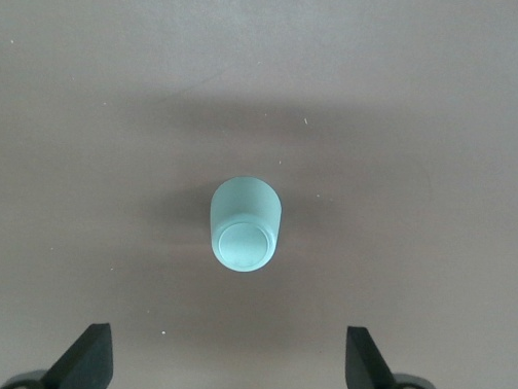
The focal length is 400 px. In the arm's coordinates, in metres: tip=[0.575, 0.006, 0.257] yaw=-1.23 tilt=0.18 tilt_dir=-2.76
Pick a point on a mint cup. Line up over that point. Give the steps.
Mint cup: pixel (247, 207)
Going straight down, the gripper lands at: (244, 176)
Offset right in the picture ≈ 0.003 m
Offset up in the picture ≈ -0.013 m
Picture right, in the arm's axes = (cos(yaw), sin(yaw)) = (cos(-1.23), sin(-1.23)) = (0.334, -0.942)
Picture up, in the arm's axes = (-sin(yaw), cos(yaw)) = (0.942, 0.334)
Move = offset right * picture right + offset up * picture up = 0.003 * (0.334, -0.942) + (-0.013) * (0.942, 0.334) = (-0.011, -0.007) m
Target = tip + move = (0.575, 0.006) + (-0.011, -0.007) = (0.564, -0.001) m
Distance to move = sqrt((-0.011)^2 + (-0.007)^2) = 0.013 m
Lined up before moving (within 0.02 m)? 0.013 < 0.02, so yes
